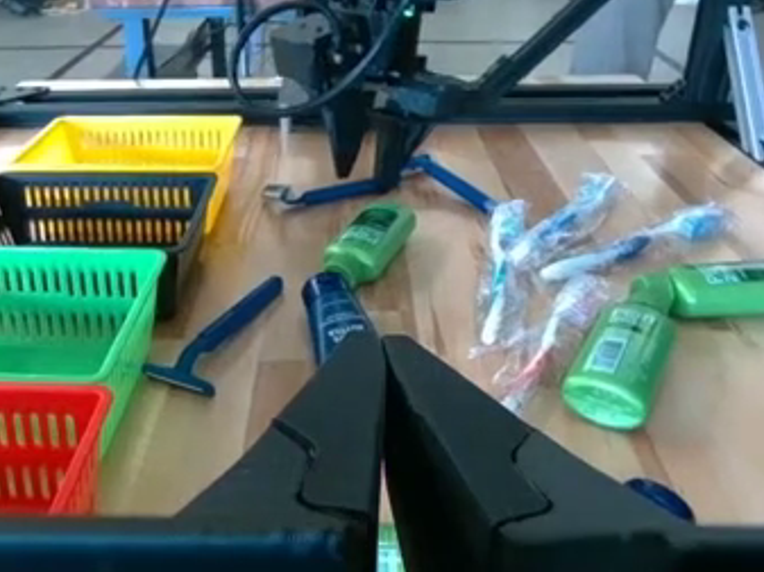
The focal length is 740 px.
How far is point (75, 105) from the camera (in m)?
0.79
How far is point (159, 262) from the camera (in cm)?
38.5
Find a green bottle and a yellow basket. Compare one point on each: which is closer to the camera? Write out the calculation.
Green bottle: at (610, 382), depth ≈ 33.5 cm
Yellow basket: at (166, 144), depth ≈ 60.9 cm
Comparison: 33.5 < 60.9
Closer: green bottle
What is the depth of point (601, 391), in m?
0.34
